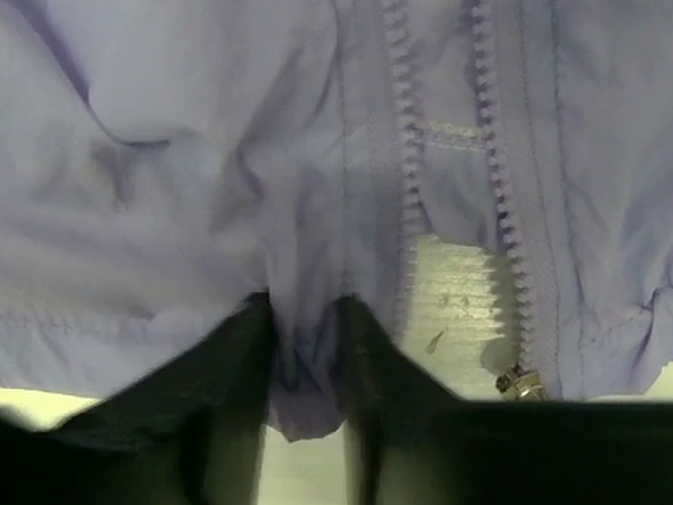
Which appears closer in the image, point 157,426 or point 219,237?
point 157,426

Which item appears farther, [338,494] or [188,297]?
[338,494]

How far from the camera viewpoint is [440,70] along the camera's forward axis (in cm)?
12.6

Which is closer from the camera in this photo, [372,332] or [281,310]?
[372,332]

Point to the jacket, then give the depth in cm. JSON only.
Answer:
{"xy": [138, 92], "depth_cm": 12.0}

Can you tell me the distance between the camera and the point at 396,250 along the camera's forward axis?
0.465 feet

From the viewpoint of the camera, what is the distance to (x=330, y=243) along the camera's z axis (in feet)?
0.45

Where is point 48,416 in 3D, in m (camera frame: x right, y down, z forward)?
(-0.074, 0.042, 0.159)

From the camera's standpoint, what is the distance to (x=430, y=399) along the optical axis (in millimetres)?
85

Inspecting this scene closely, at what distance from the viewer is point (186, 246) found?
13.8cm

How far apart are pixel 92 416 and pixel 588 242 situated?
108mm

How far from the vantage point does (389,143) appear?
13.0 cm

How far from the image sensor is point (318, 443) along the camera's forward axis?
16.4 centimetres

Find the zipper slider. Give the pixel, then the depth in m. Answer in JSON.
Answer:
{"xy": [511, 381], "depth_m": 0.157}

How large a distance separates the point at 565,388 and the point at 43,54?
139mm

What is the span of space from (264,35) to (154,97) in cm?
2.4

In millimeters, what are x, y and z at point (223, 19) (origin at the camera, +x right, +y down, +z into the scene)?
(-21, -44, 116)

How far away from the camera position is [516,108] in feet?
0.42

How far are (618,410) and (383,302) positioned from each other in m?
0.11
